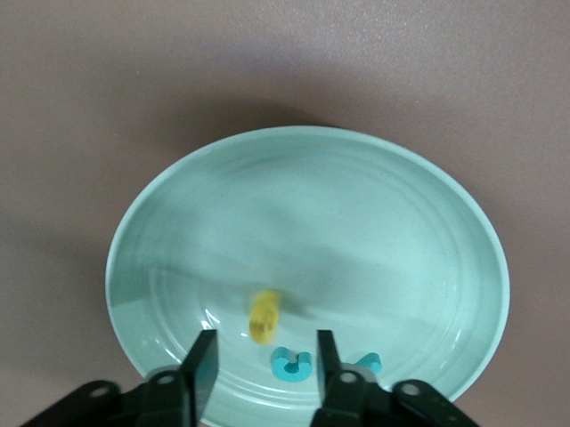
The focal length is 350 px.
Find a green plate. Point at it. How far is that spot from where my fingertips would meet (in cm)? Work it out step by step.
Where the fingertips would meet: at (266, 347), depth ≈ 16.4 cm
Green plate: at (356, 214), depth ≈ 17.0 cm
Ahead = object depth - fingertip depth = 17.0 - 16.4 = 0.6 cm
Right of the fingertips ≈ 4.4 cm
Down from the fingertips ≈ -6.4 cm
Total distance = sqrt(ahead^2 + right^2 + down^2) = sqrt(0.6^2 + 4.4^2 + (-6.4)^2) = 7.8 cm
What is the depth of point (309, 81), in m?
0.148
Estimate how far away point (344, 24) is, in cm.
13.8
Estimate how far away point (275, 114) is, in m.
0.155
